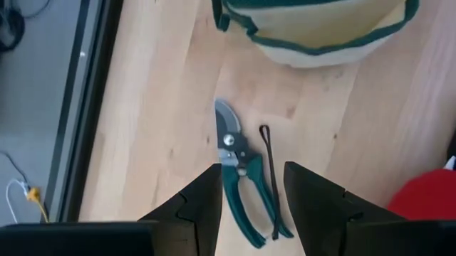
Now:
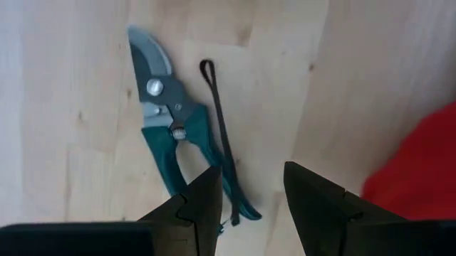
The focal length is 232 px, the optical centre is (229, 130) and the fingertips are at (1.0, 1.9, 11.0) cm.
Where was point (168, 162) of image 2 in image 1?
[233, 192]
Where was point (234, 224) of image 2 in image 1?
[274, 239]
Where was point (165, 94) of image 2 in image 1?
[235, 145]
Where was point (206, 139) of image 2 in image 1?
[259, 177]
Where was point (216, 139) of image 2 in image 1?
[267, 178]
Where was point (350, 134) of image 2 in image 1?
[361, 185]
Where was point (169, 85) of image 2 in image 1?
[237, 139]
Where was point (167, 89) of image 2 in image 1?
[236, 142]
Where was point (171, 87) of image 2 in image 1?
[239, 140]
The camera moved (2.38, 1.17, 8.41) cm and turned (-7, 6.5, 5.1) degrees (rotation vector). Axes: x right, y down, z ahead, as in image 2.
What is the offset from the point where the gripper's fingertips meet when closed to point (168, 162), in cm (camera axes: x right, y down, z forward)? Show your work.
Same point in image 1: (233, 192)
Lens distortion: small
Corrected for the turn = (233, 192) rotated by (7, -6.5, -5.1) degrees = (211, 163)
Disparity in x = 211 − 168 = 43 px
Pixels from centre = 211 − 229 = -18 px
Depth = (focal length × move right − pixels from centre × move ahead) ÷ disparity = (232 × 2.38 − (-18) × 8.41) ÷ 43 = (552.16 − (-151.38)) ÷ 43 = 703.54 ÷ 43 = 16.4 cm
Right of the camera = (x − centre x) × depth ÷ focal length = (168 − 229) × 16.4 ÷ 232 = -4.3 cm
Down from the camera = (y − centre y) × depth ÷ focal length = (162 − 130) × 16.4 ÷ 232 = 2.3 cm
Offset = (right, down, depth) − fingertips = (-4.3, 2.3, 16.4) − (1.0, 1.9, 11.0) = (-5.3, 0.4, 5.4) cm
Is that point where the fingertips would close? no
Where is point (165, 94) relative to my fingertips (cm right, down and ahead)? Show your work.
Same point in image 1: (235, 145)
Lens distortion: small
Corrected for the turn = (235, 145) rotated by (7, -6.5, -5.1) degrees = (209, 117)
Disparity in x = 209 − 165 = 44 px
Pixels from centre = 209 − 229 = -20 px
Depth = (focal length × move right − pixels from centre × move ahead) ÷ disparity = (232 × 2.38 − (-20) × 8.41) ÷ 44 = (552.16 − (-168.2)) ÷ 44 = 720.36 ÷ 44 = 16.4 cm
Right of the camera = (x − centre x) × depth ÷ focal length = (165 − 229) × 16.4 ÷ 232 = -4.5 cm
Down from the camera = (y − centre y) × depth ÷ focal length = (94 − 130) × 16.4 ÷ 232 = -2.5 cm
Offset = (right, down, depth) − fingertips = (-4.5, -2.5, 16.4) − (1.0, 1.9, 11.0) = (-5.5, -4.4, 5.4) cm
Is that point where the fingertips would close? no
